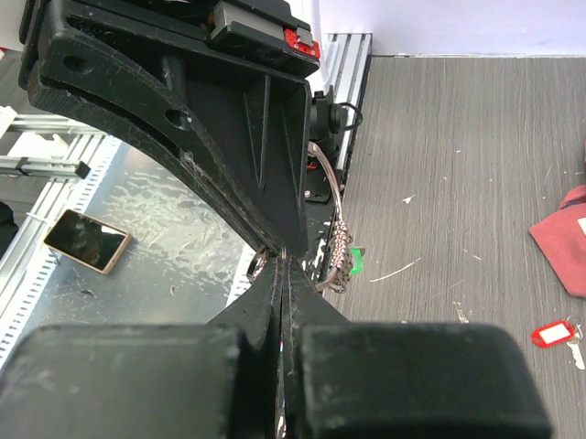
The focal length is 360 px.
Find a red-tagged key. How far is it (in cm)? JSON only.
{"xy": [560, 331], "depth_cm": 42.9}
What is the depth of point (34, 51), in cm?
11.5
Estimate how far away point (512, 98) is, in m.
0.601
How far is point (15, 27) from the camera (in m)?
0.128
